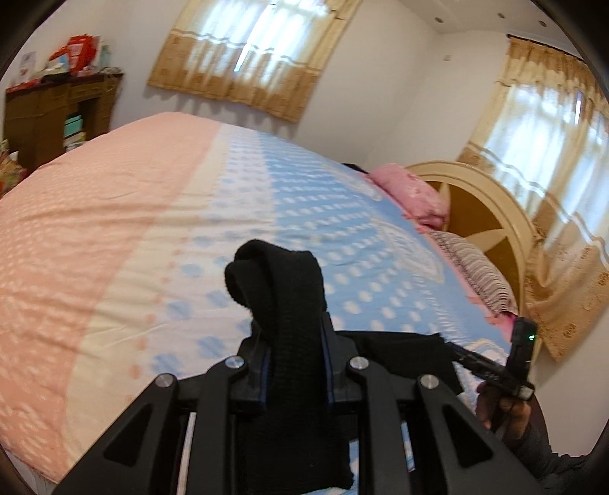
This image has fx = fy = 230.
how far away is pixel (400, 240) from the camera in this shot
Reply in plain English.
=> From the lens, pixel (400, 240) is about 0.800 m away.
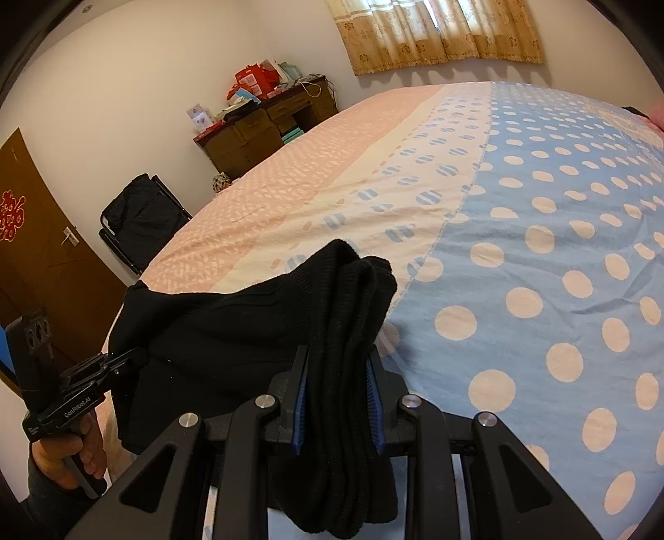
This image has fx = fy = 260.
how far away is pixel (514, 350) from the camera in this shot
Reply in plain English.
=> From the lens, pixel (514, 350) is about 0.130 m away.
